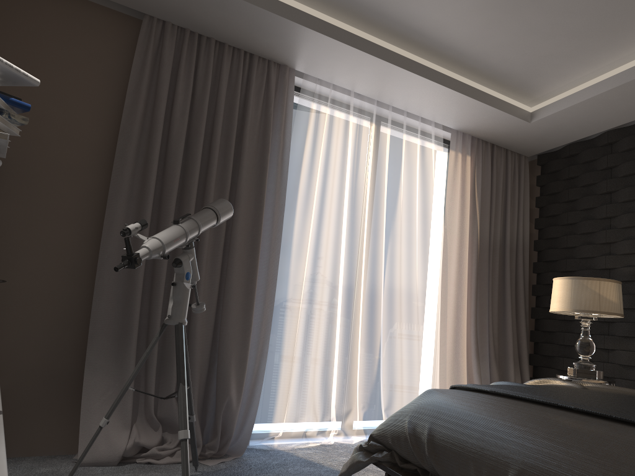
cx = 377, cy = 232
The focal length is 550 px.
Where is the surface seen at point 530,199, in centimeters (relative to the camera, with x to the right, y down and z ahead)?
(144, -31, 515)

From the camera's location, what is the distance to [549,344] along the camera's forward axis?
4523 millimetres

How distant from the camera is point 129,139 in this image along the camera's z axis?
3.09 m

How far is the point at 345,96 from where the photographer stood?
404cm

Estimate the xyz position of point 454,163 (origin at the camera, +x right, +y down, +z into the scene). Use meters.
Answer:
(0.65, -0.58, 4.58)

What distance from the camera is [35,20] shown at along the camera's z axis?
2.97 meters

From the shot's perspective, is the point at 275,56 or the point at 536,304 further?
the point at 536,304

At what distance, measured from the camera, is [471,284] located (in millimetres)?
4476

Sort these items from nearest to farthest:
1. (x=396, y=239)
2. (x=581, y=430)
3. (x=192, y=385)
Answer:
1. (x=581, y=430)
2. (x=192, y=385)
3. (x=396, y=239)

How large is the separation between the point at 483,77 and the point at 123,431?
324 cm

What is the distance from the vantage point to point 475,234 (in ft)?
15.0

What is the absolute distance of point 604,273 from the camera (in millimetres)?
4172

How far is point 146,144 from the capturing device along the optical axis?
317cm

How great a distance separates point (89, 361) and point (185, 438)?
0.89 meters

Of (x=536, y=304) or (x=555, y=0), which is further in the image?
(x=536, y=304)

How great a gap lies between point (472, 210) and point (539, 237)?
740 millimetres

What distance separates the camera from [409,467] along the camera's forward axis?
2.12 meters

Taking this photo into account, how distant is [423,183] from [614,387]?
243cm

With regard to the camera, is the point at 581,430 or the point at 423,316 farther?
the point at 423,316

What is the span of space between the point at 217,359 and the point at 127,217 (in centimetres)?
97

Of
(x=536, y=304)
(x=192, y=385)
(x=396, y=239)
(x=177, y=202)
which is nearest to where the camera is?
(x=192, y=385)

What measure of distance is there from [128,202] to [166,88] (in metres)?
0.71

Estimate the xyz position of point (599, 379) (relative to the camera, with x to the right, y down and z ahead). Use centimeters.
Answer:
(141, 93, 346)
